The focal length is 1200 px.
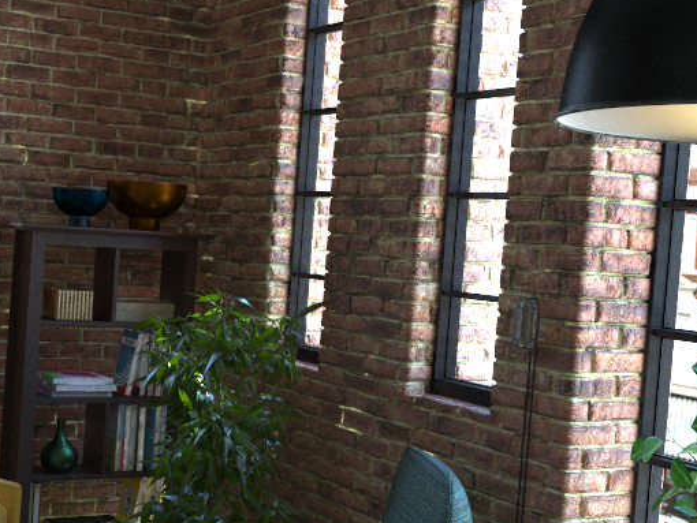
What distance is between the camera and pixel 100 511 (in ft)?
16.3

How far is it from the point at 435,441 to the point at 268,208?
1.32 m

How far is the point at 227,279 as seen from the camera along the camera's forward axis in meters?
4.85

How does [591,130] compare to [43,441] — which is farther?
[43,441]

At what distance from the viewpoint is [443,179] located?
386cm

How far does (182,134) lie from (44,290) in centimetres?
94

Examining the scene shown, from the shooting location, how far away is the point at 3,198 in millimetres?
4684

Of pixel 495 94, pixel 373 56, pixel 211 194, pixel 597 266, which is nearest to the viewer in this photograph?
pixel 597 266

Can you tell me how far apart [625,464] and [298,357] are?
155 centimetres

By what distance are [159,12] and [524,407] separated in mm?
2540

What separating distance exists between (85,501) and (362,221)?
185 centimetres

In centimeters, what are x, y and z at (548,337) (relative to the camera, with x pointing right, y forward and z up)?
(53, 329, -20)

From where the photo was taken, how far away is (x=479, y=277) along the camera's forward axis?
377 centimetres

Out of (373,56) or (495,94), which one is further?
(373,56)

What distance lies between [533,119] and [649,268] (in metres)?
0.51

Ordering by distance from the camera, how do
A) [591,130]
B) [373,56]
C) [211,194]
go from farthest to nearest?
1. [211,194]
2. [373,56]
3. [591,130]

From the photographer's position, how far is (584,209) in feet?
10.5

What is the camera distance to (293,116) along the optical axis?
4.61 metres

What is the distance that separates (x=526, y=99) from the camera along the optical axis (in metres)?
3.42

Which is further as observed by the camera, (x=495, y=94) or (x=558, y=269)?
(x=495, y=94)

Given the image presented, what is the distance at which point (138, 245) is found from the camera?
4647 mm

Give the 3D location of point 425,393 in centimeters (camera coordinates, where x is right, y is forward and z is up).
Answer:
(24, 386, -42)

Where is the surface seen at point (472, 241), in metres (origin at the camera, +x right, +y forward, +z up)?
(0.38, 3.80, 0.06)
